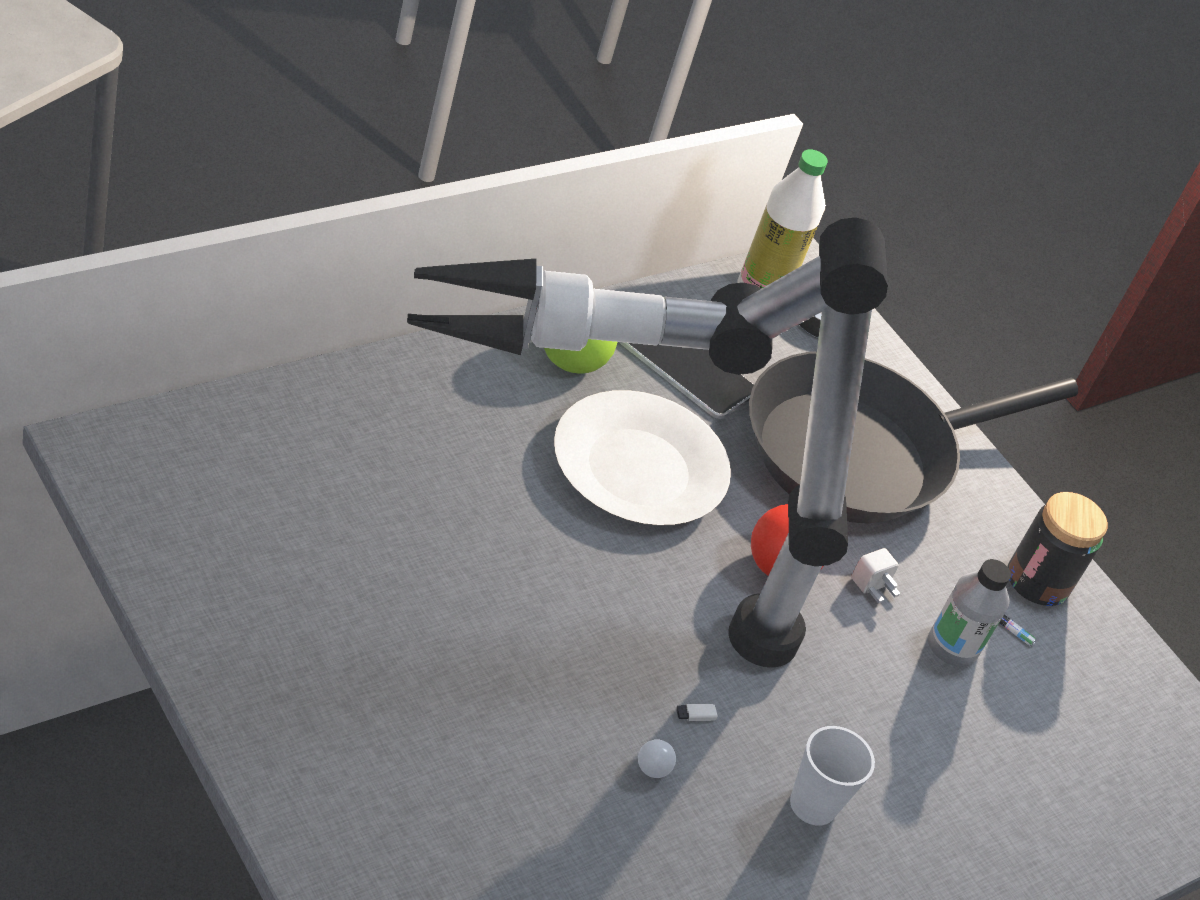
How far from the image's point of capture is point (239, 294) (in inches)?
85.84

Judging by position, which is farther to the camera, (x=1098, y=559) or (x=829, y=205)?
(x=829, y=205)

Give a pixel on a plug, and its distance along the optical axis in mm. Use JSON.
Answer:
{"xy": [697, 712], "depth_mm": 1954}

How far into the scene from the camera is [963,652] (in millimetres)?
2070

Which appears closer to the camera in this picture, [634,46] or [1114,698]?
[1114,698]

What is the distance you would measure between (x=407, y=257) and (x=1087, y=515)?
788mm

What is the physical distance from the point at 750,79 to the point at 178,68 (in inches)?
42.51

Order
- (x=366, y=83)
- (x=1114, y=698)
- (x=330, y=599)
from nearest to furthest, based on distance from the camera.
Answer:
(x=330, y=599) < (x=1114, y=698) < (x=366, y=83)

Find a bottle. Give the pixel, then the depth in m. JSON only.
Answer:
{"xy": [787, 223], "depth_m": 2.316}

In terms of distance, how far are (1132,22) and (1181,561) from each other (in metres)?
1.581

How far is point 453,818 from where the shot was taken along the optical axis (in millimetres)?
1819

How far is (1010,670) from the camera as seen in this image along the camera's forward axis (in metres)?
2.100

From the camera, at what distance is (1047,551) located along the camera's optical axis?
6.951 feet

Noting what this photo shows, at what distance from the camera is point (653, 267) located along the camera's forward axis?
255.0 centimetres

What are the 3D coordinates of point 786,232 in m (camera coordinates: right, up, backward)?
(0.211, 0.246, -2.324)

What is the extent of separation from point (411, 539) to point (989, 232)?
199.5 centimetres

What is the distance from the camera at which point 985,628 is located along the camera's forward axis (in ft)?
6.704

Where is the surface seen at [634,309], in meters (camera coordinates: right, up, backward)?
(0.029, 0.120, -1.753)

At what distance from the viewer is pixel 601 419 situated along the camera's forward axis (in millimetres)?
2195
